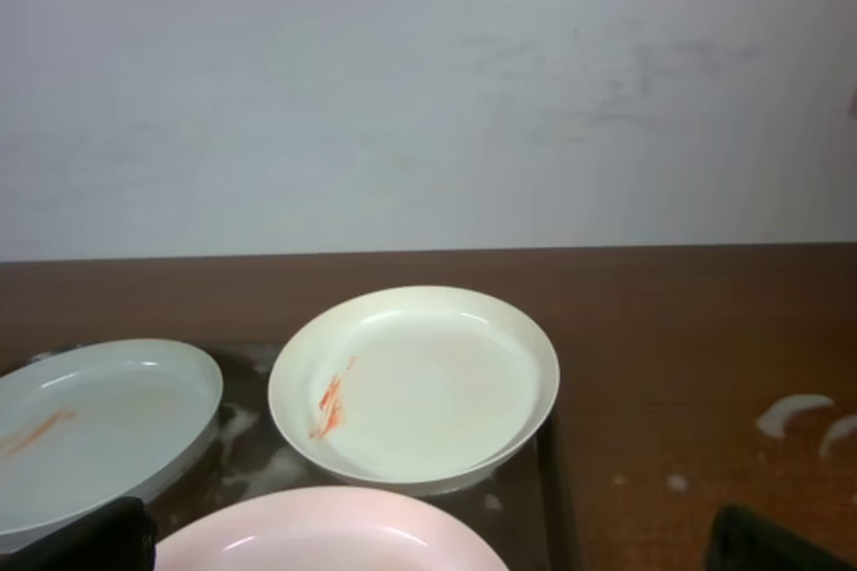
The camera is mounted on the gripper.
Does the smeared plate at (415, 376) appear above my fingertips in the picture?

Yes.

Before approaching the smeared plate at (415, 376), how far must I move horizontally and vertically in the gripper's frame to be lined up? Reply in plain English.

Shift 10 mm to the left and 130 mm down.

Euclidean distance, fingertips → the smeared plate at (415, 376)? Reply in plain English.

Around 303 mm to the smeared plate at (415, 376).

